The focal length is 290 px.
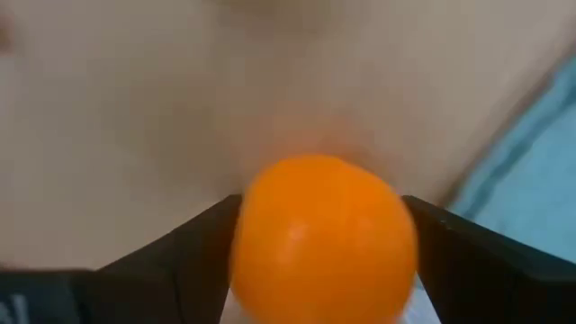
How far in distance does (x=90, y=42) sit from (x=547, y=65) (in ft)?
0.460

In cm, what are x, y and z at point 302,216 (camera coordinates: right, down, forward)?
(0.4, 1.5, 7.8)

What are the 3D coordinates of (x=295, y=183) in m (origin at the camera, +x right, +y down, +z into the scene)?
(0.003, 0.007, 0.086)

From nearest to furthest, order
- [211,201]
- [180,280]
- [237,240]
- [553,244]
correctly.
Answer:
[180,280] → [237,240] → [211,201] → [553,244]

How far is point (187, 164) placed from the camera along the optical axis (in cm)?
10.1

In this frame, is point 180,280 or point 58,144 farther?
point 58,144

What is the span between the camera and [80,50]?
82mm

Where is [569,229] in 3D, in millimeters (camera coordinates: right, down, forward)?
(123, 30, 126)

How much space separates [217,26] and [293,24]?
0.071ft

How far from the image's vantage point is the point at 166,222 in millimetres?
112

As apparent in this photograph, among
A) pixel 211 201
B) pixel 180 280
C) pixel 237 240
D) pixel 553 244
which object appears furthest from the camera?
pixel 553 244

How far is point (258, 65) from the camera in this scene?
87 mm

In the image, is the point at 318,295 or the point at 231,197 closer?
the point at 318,295

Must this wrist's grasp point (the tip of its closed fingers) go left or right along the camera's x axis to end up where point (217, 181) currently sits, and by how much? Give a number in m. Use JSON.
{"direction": "left", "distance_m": 0.035}

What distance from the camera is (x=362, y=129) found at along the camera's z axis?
100 millimetres

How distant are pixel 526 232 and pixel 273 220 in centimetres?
11.6

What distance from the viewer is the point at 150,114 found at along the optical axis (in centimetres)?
9.2

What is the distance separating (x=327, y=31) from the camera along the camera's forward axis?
8.5cm

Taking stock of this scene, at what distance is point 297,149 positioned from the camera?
102mm

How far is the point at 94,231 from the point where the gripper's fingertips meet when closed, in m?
0.085

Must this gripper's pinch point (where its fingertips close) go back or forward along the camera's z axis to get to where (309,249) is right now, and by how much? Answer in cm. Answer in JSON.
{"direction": "back", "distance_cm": 3.3}

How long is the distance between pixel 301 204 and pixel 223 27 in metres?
0.054

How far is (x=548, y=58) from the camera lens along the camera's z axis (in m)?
0.093

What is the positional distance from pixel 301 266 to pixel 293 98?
0.050m

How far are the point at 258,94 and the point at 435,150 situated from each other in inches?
2.62

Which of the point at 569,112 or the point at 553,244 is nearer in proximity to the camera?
the point at 569,112

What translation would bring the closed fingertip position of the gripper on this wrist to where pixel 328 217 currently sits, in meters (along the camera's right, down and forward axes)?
(0.001, -0.003, -0.031)
